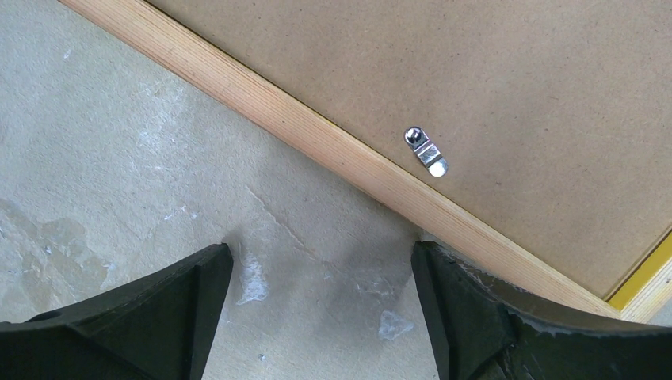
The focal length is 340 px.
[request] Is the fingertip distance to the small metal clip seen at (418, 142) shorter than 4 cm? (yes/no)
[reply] no
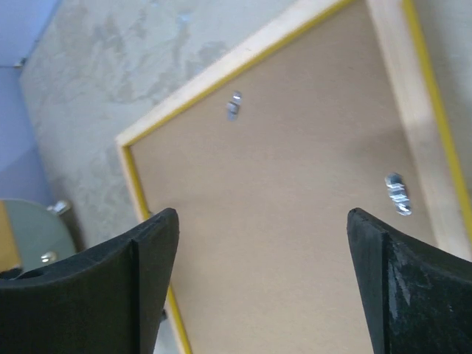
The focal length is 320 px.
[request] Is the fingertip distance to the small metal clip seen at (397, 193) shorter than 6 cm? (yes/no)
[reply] no
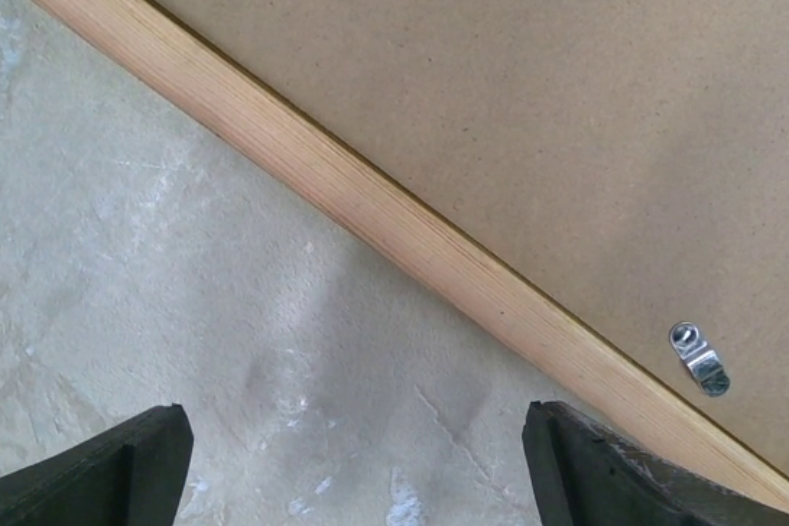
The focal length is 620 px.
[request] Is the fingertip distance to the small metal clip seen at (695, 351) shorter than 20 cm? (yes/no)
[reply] yes
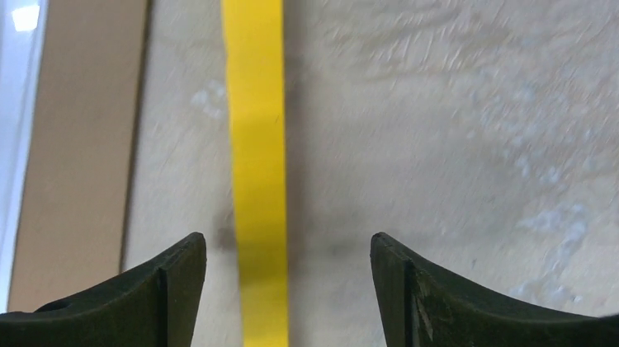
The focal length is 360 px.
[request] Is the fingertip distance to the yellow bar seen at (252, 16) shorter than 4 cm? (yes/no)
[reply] no
